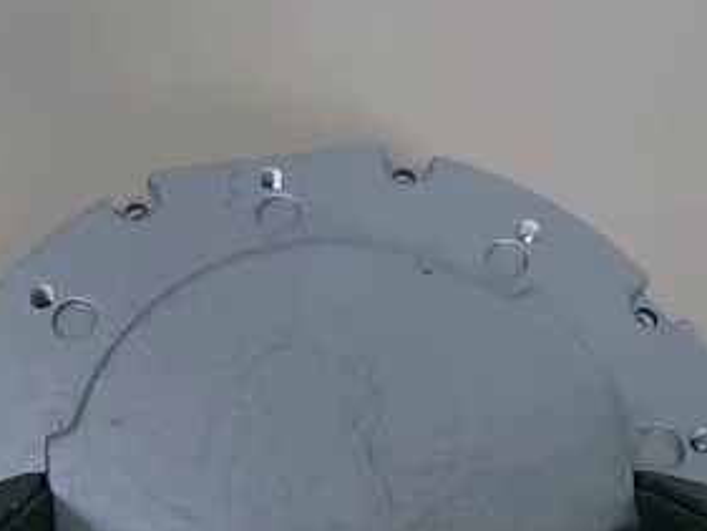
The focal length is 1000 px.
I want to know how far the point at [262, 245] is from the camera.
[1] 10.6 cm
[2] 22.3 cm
1
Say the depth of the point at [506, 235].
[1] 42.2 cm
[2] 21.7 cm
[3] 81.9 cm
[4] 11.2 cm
4
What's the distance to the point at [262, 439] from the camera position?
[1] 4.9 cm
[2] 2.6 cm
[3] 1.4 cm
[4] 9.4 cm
4
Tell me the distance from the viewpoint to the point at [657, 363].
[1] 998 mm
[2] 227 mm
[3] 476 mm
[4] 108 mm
4
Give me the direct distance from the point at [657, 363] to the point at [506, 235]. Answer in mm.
21 mm
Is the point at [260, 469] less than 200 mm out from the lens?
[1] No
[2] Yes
2
